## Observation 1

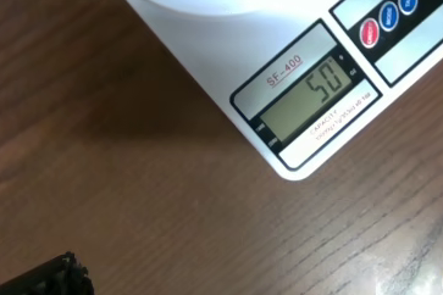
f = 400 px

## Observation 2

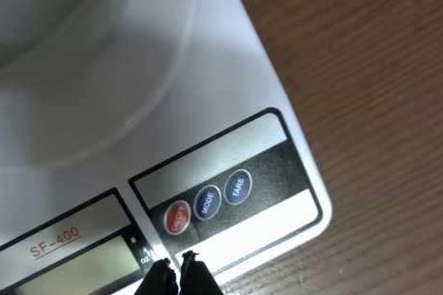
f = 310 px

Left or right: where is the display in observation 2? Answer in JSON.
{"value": "left"}
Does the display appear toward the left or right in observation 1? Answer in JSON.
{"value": "right"}
